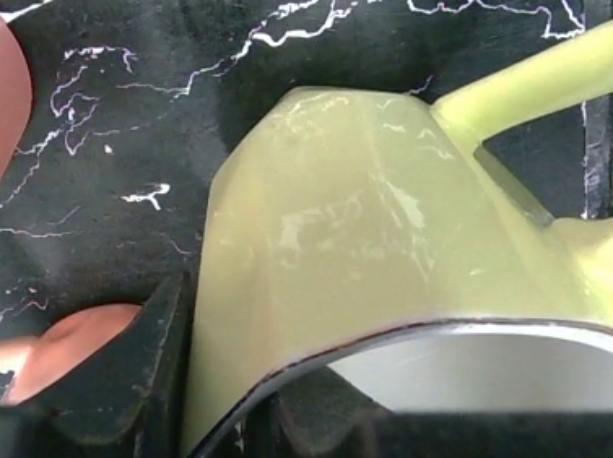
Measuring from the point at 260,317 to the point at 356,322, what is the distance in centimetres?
1.6

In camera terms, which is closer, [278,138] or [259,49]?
[278,138]

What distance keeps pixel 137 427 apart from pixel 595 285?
6.7cm

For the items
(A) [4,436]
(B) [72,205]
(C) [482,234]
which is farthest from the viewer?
(B) [72,205]

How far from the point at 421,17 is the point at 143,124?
0.275ft

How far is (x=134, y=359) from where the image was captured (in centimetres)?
9.1

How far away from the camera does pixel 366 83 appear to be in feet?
0.600

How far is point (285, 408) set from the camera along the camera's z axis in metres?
0.076

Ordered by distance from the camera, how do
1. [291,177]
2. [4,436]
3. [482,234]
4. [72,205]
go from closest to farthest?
[4,436] → [482,234] → [291,177] → [72,205]

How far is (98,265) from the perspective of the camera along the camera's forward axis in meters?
0.214

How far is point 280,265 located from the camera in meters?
0.101

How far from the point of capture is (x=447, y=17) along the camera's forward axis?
174mm

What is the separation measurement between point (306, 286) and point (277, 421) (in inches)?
1.02

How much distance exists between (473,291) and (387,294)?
0.011 m

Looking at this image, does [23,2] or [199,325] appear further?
[23,2]

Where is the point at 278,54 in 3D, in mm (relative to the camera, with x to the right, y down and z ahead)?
(-8, -49, 177)

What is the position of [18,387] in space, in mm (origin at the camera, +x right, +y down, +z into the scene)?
(-91, 50, 192)

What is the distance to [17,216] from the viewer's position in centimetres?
20.1

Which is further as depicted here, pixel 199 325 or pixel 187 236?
pixel 187 236

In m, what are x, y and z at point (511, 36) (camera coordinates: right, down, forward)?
(0.054, -0.052, 0.178)

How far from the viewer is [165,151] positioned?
19.2 cm

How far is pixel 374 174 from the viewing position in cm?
11.2

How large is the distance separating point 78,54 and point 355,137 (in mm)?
94
